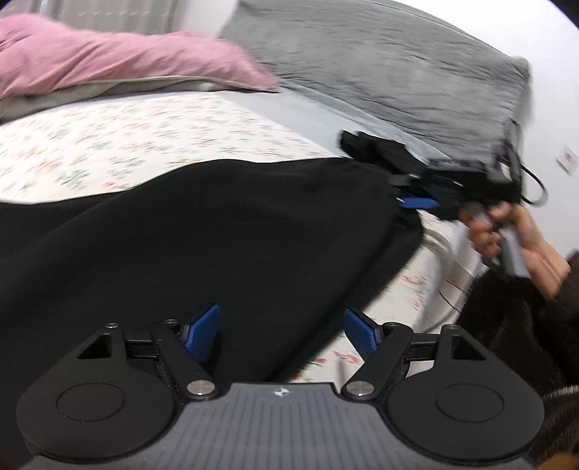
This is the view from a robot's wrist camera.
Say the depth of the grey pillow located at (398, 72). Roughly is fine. 33 inches or so.
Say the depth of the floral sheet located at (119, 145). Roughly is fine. 13 inches or so.
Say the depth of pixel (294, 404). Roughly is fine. 2 inches or so.
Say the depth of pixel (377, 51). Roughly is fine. 34 inches or so.
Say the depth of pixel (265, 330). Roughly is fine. 7 inches or so.
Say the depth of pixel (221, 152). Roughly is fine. 15 inches or so.
